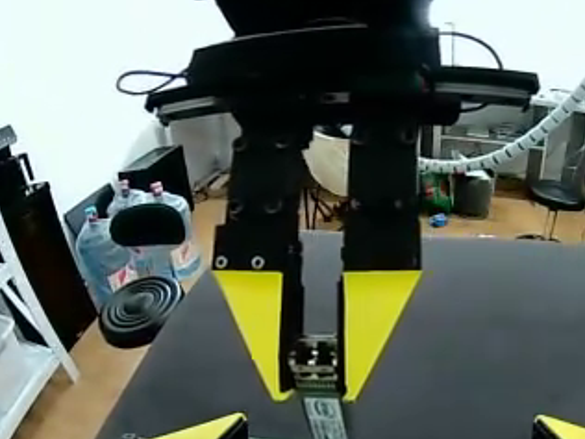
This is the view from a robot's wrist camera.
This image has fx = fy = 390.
<question>What's the range from the camera to the spot at 330,171?</question>
<answer>Approximately 1.79 meters.</answer>
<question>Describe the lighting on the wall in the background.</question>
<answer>very bright, overexposed</answer>
<question>Based on this photo, what's the distance between the optical module near 317,367 and the spot at 330,171?</question>
<answer>Around 1.70 meters.</answer>
<question>Is the gap between the camera and the optical module near 317,367 smaller than 0.2 meters?</question>
<answer>Yes</answer>
<question>If you measured straight from the spot at 150,150 to the spot at 460,225 with a ruler, what would you get?</question>
<answer>Roughly 2.15 meters.</answer>
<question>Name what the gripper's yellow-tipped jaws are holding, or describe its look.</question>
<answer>a small metallic module with a label</answer>
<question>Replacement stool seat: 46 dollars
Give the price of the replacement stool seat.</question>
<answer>46 dollars</answer>
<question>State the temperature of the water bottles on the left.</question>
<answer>The photo can't show how warm or cold the bottles are.</answer>
